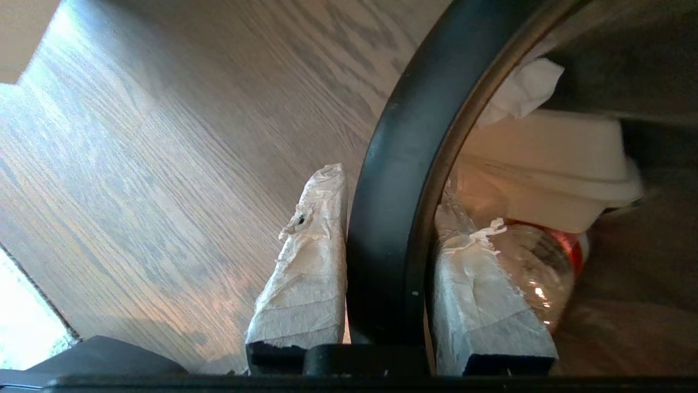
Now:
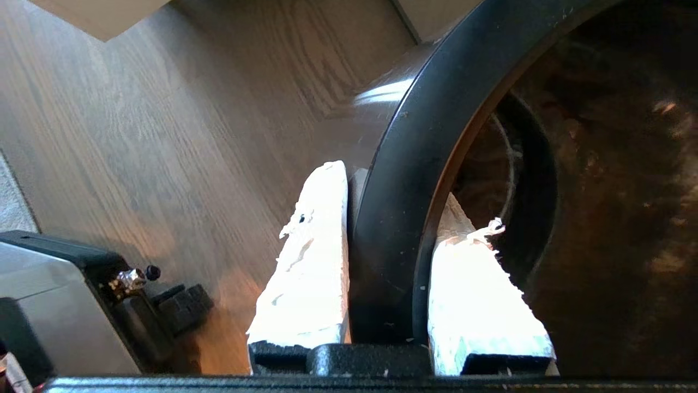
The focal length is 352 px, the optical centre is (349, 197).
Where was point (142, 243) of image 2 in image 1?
[173, 318]
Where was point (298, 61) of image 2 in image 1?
[289, 18]
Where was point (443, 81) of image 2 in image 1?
moved
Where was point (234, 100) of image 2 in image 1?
[221, 105]
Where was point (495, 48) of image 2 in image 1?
moved
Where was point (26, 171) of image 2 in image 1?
[30, 260]
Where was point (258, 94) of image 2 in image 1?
[249, 86]
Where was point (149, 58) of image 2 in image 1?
[102, 83]
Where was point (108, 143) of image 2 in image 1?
[97, 206]
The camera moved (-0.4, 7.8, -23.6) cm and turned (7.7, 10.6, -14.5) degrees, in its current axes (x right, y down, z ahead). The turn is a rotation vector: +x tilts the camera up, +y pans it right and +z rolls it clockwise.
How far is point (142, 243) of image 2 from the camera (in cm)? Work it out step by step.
Match in image 1: (173, 318)
Lens distortion: small
With the camera's turn undone = (173, 318) rotated by (-7.7, -10.6, 14.5) degrees = (32, 326)
Parallax in x = 32 - 142 = -110 px
Pixels from centre = 32 - 349 = -317 px
Depth = (focal length · move right - pixels from centre · move ahead) / parallax = (352 · (-0.4) - (-317) · (-23.6)) / (-110) = (-140.8 - 7481.2) / (-110) = -7622 / (-110) = 69.3 cm
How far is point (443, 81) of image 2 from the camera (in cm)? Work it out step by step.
Match in image 1: it moved, so can't triangulate
Depth by eye ≈ 9.4 cm
